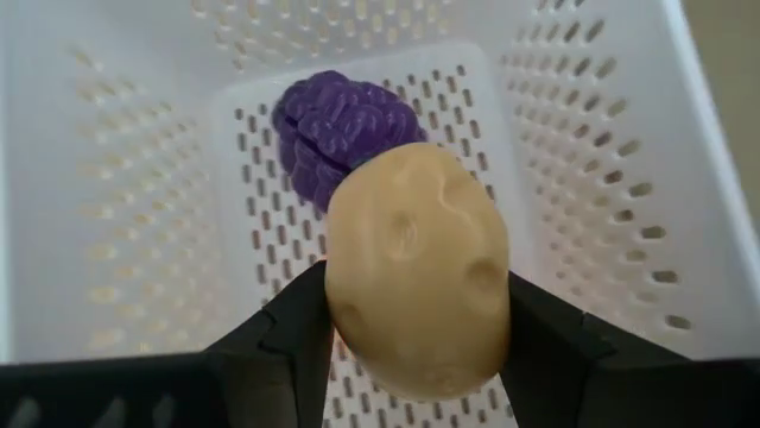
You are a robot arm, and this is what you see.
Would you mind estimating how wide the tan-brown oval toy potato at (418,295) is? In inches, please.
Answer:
roughly 1.5 inches
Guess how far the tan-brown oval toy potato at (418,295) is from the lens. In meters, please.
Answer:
roughly 0.078 meters
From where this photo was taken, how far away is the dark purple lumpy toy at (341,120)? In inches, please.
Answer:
roughly 4.8 inches
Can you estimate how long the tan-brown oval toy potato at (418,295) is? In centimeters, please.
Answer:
roughly 5.8 centimeters
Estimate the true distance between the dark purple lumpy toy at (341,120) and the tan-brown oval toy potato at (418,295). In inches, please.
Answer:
roughly 2.6 inches
